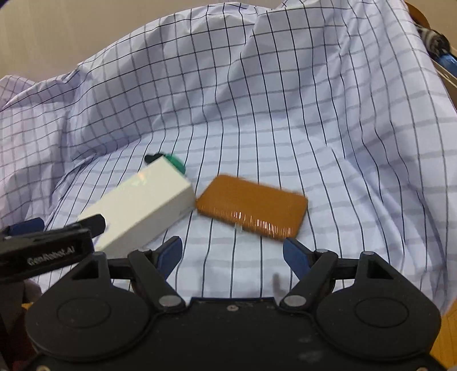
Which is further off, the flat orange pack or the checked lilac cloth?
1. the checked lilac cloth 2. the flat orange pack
1.
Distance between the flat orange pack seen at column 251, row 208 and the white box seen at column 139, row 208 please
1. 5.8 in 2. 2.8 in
1.
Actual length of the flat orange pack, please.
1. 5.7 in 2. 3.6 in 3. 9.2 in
1.
